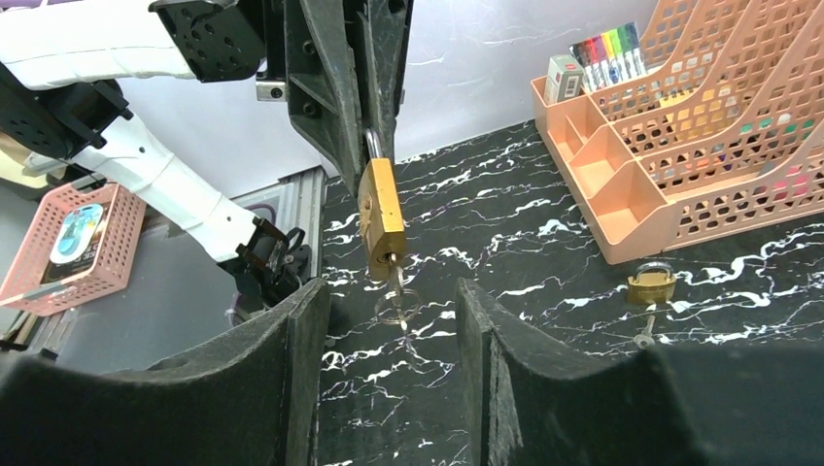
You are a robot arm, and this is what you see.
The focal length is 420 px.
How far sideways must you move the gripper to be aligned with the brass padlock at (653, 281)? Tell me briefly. Roughly 27.5 cm right for the brass padlock at (653, 281).
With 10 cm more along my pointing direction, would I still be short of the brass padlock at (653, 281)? Yep
